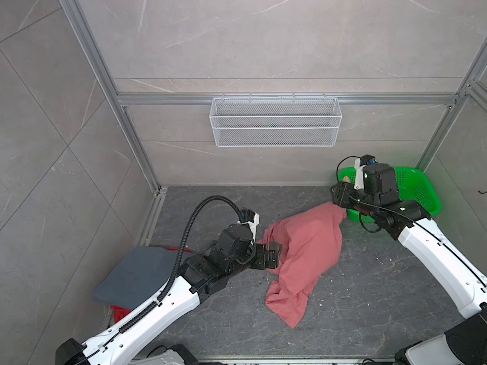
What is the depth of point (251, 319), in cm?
85.5
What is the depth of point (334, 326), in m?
0.844
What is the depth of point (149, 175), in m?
1.201
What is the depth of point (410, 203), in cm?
56.1
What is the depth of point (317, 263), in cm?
91.8
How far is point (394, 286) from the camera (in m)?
0.931
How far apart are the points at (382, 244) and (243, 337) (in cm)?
61.6
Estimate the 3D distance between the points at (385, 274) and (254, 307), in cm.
47.8
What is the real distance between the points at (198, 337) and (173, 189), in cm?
66.9
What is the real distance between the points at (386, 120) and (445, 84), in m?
0.209
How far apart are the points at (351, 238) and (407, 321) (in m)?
0.337
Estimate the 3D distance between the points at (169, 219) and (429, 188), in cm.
109.1
